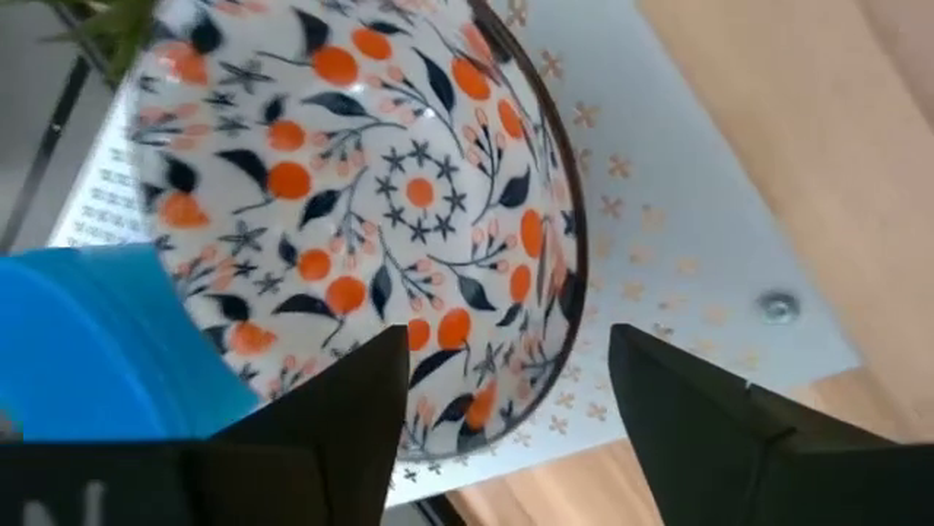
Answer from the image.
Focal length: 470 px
What's the camera depth reading for the floral mini bowl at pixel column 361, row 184 (meters)?
It's about 0.151 meters away.
For this frame, decide whether the end effector is aligned with the floral mini bowl to within 0.04 meters.
No
